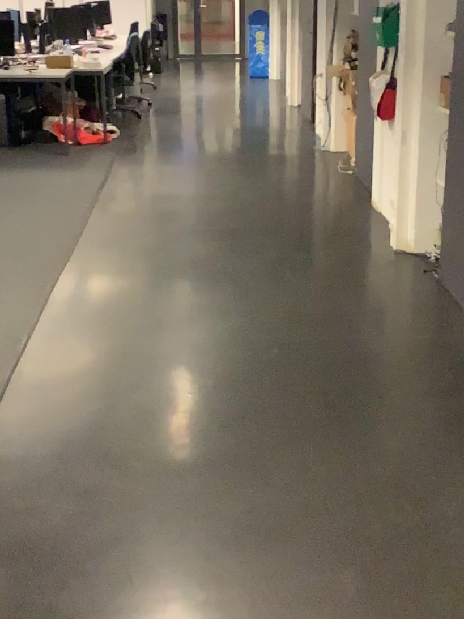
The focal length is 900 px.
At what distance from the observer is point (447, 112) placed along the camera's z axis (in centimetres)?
443

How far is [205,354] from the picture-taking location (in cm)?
384

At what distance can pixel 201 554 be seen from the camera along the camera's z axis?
100 inches

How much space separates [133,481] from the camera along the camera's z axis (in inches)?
114

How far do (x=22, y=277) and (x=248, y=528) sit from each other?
8.27ft

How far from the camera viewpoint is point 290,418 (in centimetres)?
330

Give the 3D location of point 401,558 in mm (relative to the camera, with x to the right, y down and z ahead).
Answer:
(461, 672, 2509)

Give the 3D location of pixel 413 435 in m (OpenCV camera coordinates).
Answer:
(0.63, 0.43, 3.16)

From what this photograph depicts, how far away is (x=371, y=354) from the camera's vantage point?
3824mm

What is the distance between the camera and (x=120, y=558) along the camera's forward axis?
2.54m

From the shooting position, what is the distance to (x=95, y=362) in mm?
3763

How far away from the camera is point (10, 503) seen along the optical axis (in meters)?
2.79

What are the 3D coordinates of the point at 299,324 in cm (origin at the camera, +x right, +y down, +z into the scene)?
(31, 7, 415)
